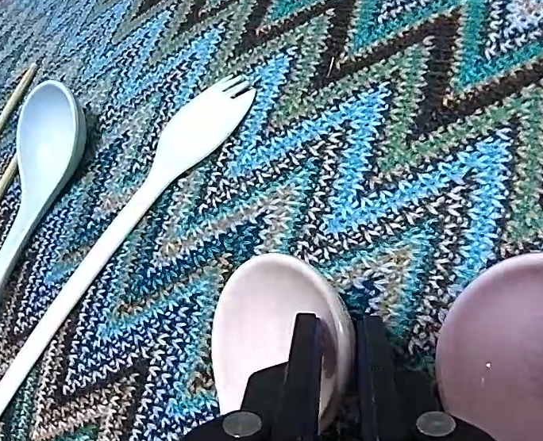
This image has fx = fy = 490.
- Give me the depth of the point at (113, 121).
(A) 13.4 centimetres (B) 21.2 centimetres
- B
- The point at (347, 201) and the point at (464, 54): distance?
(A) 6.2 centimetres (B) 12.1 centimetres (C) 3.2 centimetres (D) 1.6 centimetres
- A
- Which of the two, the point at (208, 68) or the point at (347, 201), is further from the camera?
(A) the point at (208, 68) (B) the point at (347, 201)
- A
